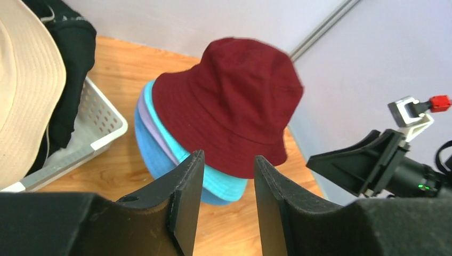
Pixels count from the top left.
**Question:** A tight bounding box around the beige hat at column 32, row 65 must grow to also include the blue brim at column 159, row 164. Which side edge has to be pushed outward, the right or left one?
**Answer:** right

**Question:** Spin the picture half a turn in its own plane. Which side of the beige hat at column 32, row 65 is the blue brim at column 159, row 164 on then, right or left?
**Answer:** left

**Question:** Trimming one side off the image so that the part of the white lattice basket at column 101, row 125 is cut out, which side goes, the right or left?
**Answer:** left

